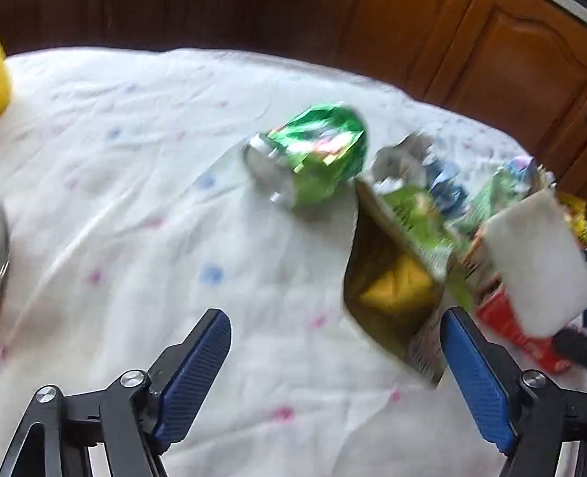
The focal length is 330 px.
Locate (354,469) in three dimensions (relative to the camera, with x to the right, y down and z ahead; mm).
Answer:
(25, 110, 129)

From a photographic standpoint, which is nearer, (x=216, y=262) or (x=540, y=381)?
(x=540, y=381)

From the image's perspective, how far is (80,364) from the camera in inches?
5.26

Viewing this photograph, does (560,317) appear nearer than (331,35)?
Yes

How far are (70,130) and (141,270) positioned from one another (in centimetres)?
15.9

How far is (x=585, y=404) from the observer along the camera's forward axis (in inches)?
2.08

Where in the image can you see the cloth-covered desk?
(131,247)

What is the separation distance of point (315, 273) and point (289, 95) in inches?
8.10

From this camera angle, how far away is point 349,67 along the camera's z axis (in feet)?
3.416

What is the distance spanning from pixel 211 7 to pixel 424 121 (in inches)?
48.22

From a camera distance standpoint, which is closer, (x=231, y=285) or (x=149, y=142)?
(x=231, y=285)

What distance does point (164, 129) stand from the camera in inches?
9.84

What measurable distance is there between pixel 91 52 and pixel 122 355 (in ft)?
1.221

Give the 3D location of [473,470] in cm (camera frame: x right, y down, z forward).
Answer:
(9.3, 13.0, 13.0)

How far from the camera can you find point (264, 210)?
8.65 inches

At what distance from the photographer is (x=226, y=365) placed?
154 mm

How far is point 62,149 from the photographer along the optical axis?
0.213m

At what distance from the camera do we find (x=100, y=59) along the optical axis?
30.7cm
